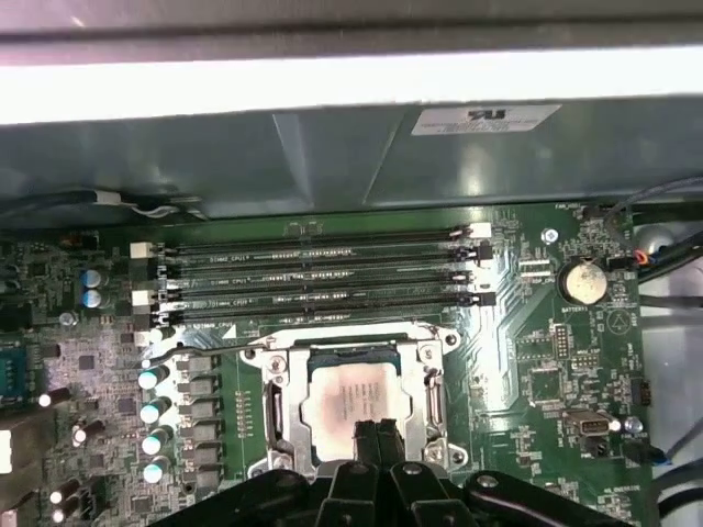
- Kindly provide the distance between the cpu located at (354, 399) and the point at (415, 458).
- 3.9cm or so.
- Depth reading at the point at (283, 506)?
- That's 9.7cm.
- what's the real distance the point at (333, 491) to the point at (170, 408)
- approx 13.2cm
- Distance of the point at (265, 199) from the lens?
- Approximately 18.1cm.
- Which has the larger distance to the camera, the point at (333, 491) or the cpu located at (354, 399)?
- My answer is the cpu located at (354, 399).
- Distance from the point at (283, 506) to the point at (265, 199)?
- That's roughly 11.9cm.
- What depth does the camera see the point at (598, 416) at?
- It's about 20.3cm away.
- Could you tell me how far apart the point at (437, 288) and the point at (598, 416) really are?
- Around 9.7cm, point to point.
